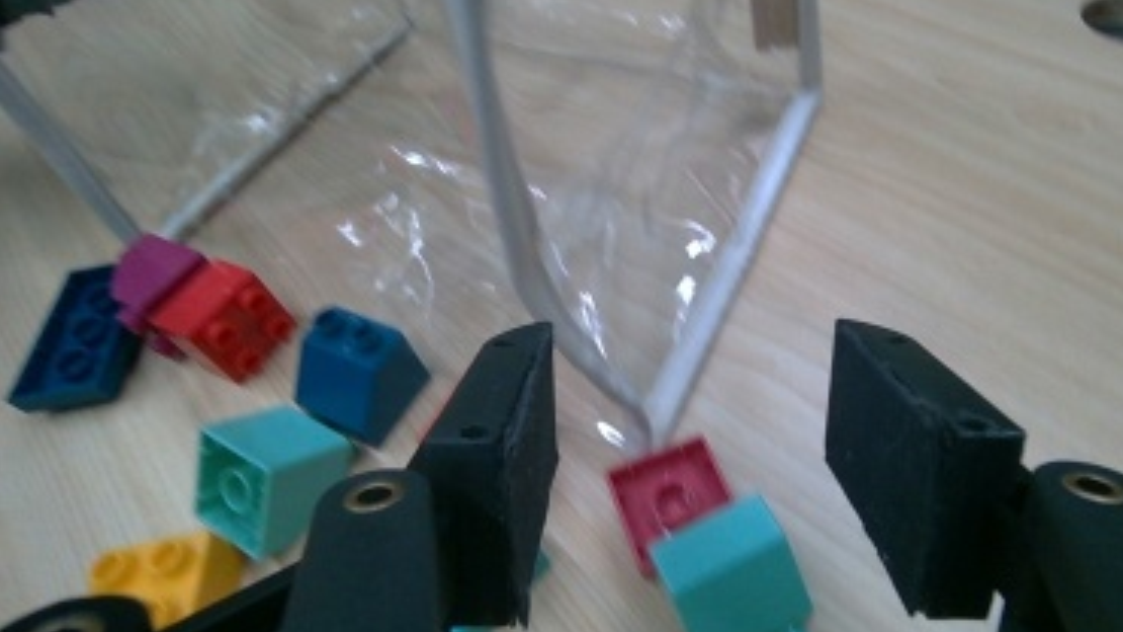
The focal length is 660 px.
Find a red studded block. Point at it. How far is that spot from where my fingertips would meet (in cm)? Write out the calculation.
Where the fingertips would meet: pixel (691, 375), depth ~ 11.2 cm
Red studded block: pixel (223, 317), depth ~ 22.7 cm
Ahead = object depth - fingertip depth = 22.7 - 11.2 = 11.5 cm
Right of the fingertips ~ -15.3 cm
Down from the fingertips ~ -1.2 cm
Total distance = sqrt(ahead**2 + right**2 + down**2) = sqrt(11.5**2 + (-15.3)**2 + (-1.2)**2) = 19.2 cm
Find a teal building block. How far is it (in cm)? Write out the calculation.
Location: (723, 560)
Edges: (680, 621), (795, 567)
Span in pixels = sqrt((795 - 680)**2 + (621 - 567)**2) = 127 px
Actual span ~ 3.0 cm
Depth = focal length * actual span / span in pixels = 660 * 3.0 / 127 = 15.6 cm
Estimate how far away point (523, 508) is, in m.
0.078
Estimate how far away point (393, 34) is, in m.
0.377
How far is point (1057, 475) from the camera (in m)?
0.068
